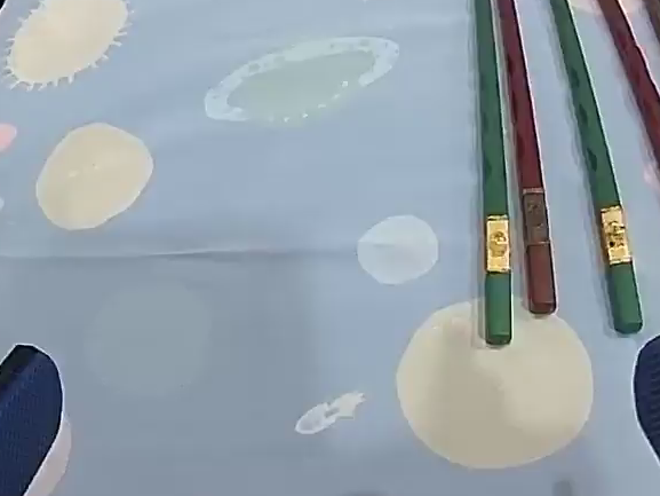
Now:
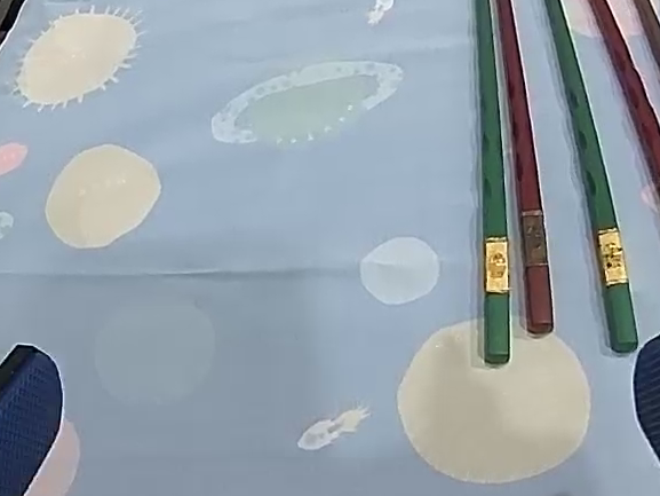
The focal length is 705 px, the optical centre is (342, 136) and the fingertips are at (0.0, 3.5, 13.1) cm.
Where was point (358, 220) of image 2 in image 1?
[355, 200]
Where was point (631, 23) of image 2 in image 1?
out of view
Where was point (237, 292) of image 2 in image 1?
[231, 273]
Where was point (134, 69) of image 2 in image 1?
[125, 47]
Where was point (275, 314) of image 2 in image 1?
[270, 296]
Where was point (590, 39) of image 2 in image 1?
[591, 15]
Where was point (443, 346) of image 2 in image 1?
[442, 327]
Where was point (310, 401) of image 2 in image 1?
[307, 385]
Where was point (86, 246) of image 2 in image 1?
[77, 228]
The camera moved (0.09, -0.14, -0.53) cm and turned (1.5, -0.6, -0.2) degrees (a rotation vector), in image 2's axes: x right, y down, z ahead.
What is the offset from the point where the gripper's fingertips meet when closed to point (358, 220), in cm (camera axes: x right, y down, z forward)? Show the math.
Match in image 1: (355, 200)
Lens distortion: small
Without the rotation = (355, 200) rotated by (-1.5, 0.6, 0.2) degrees = (362, 219)
Parallax in x = 362 - 358 = 4 px, too small to triangulate
Depth ~ 23.4 cm
Right of the camera = (x - centre x) * depth / focal length = (358 - 342) * 23.4 / 705 = 0.5 cm
Down from the camera = (y - centre y) * depth / focal length = (220 - 136) * 23.4 / 705 = 2.8 cm
Offset = (right, down, depth) - fingertips = (0.5, 2.8, 23.4) - (0.0, 3.5, 13.1) = (0.5, -0.7, 10.3) cm
Between the fingers? no
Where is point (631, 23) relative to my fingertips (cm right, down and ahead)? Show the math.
Match in image 1: out of view, so can't triangulate
Depth ~ 26.8 cm
Right of the camera ~ 11.8 cm
Down from the camera ~ -4.6 cm
Offset = (right, down, depth) - fingertips = (11.8, -4.6, 26.8) - (0.0, 3.5, 13.1) = (11.8, -8.1, 13.7) cm
Between the fingers? no
